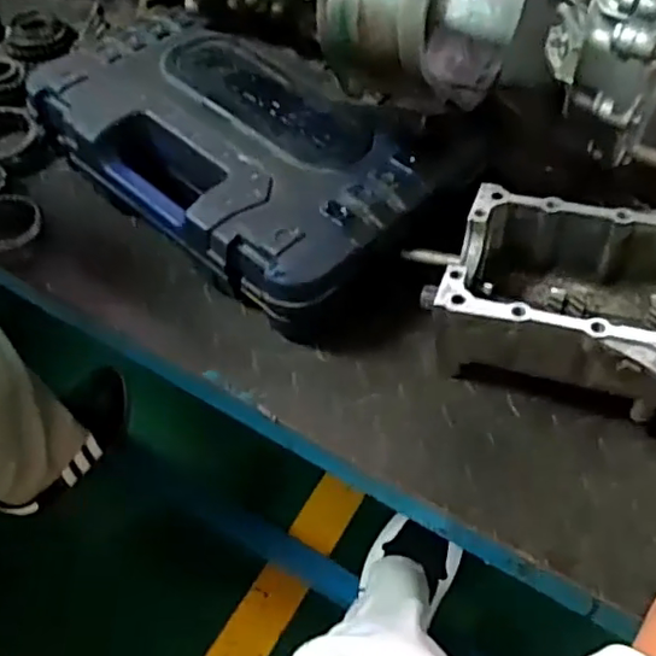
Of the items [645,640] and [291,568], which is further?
[291,568]

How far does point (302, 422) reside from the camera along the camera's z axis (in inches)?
21.49

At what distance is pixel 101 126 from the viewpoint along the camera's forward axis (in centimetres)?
62.6

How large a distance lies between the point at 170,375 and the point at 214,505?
54.8 cm

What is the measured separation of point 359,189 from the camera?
0.590 metres

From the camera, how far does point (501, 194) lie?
566 millimetres

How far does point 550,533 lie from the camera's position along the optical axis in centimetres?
49.5

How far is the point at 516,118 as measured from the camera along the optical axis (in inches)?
28.42

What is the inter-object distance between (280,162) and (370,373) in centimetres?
19.5

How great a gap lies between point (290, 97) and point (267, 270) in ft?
0.677

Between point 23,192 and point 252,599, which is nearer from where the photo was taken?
point 23,192

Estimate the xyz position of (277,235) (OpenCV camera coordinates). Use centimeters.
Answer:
(-3.9, -7.2, 55.7)

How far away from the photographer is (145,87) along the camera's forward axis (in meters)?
0.655

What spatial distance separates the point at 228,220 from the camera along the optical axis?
569mm

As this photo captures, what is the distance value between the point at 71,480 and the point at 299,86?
0.621 metres

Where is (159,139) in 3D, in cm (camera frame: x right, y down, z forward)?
(-15.0, -16.7, 63.8)

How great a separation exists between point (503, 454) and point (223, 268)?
0.270 m

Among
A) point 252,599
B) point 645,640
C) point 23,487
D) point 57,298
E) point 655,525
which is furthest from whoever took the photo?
point 252,599

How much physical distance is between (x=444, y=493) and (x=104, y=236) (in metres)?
0.389

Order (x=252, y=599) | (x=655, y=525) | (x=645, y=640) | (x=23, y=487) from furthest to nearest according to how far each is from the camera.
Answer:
(x=252, y=599) > (x=23, y=487) > (x=655, y=525) > (x=645, y=640)

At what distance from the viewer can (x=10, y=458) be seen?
2.841 ft

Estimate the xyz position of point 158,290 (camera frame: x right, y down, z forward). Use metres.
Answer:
(-0.152, -0.033, 0.631)

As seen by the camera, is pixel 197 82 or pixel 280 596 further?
pixel 280 596
